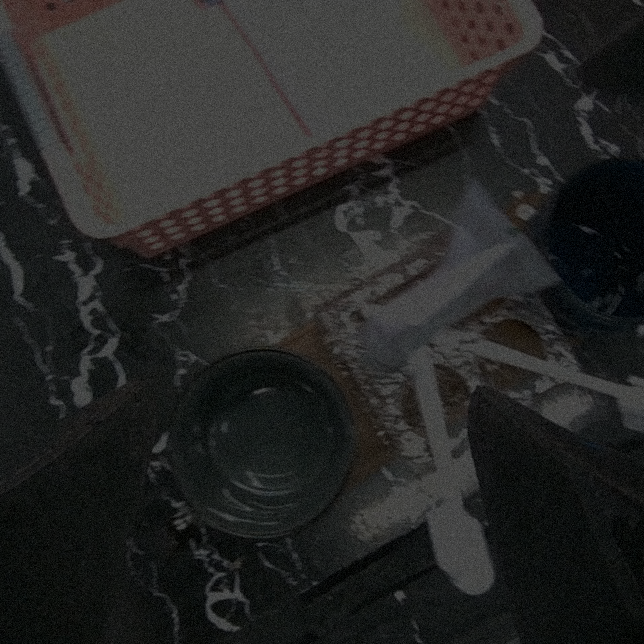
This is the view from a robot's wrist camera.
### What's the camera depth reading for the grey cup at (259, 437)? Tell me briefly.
35.6 cm or so.

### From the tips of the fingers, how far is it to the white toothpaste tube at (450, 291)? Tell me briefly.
8.6 cm from the fingertips.

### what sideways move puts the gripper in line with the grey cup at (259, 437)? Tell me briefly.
3.4 cm left, more or less.

